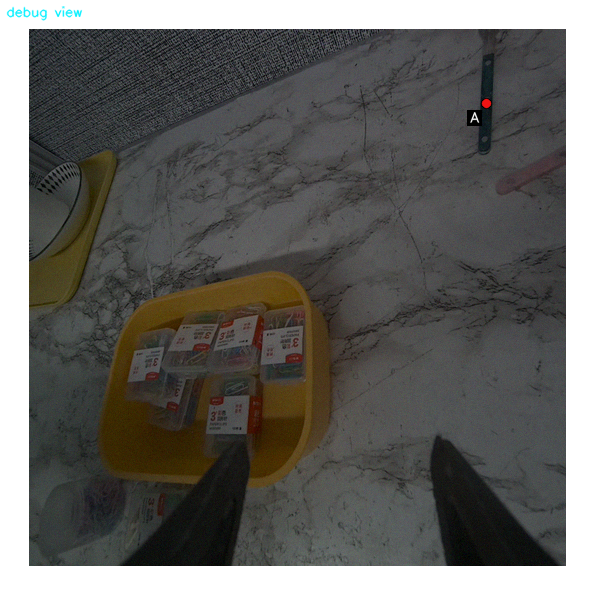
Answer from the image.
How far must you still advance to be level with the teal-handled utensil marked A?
306 millimetres
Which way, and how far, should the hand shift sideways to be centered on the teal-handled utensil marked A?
right 153 millimetres
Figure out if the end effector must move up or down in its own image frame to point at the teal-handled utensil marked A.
up
